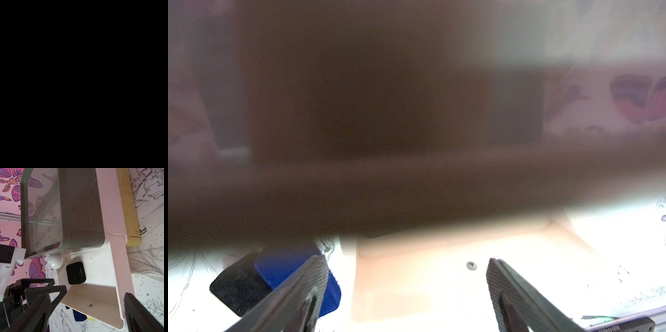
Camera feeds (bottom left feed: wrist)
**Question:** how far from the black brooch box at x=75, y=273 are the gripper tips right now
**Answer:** 19.0 cm

